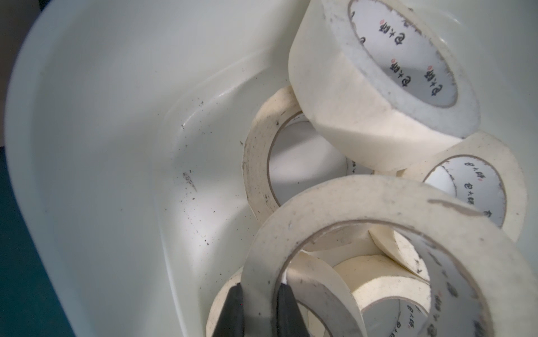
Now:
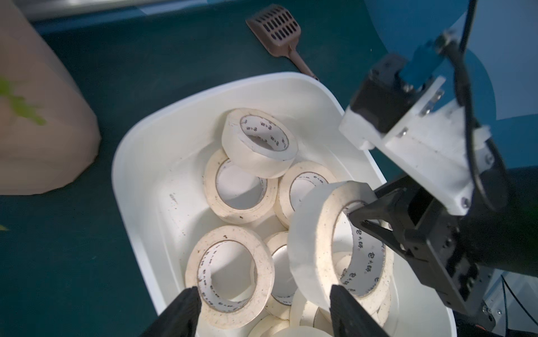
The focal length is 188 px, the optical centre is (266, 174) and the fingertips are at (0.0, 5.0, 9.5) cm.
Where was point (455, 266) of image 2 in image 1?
out of view
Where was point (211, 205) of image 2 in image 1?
[255, 211]
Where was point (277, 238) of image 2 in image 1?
[376, 285]
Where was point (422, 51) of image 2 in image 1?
out of view
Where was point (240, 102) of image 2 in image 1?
out of view
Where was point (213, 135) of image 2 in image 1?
[270, 52]
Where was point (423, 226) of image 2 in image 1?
out of view
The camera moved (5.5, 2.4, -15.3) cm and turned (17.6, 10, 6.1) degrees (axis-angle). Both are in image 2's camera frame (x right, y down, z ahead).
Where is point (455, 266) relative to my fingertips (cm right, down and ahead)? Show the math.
Same point in image 1: out of view, so can't triangulate
Depth by eye ≈ 12.3 cm
Right of the camera ≈ 12.4 cm
Down from the camera ≈ 5.6 cm
Offset = (right, down, depth) − fingertips = (12.4, 5.6, 12.3) − (0.0, 5.0, 9.5) = (12.4, 0.6, 2.8) cm
If I closed now, would that point be between the fingertips? no
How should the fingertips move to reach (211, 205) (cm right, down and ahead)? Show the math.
Same point in image 1: (255, 211)
Lens distortion: small
Corrected for the turn = (255, 211) rotated by (-17.6, -10, -6.1) degrees = (226, 282)
Disparity in y = 282 − 205 = 77 px
Pixels from centre = 282 − 174 = 108 px
Depth = (focal length × move down − pixels from centre × move ahead) / disparity = (188 × 2.4 − 108 × (-15.3)) / 77 = (451.2 − (-1652.4)) / 77 = 2103.6 / 77 = 27.3 cm
Right of the camera ≈ -8.0 cm
Down from the camera ≈ 4.2 cm
Offset = (right, down, depth) − fingertips = (-8.0, 4.2, 27.3) − (0.0, 5.0, 9.5) = (-8.0, -0.8, 17.8) cm
If I closed now, would that point be between the fingertips? no
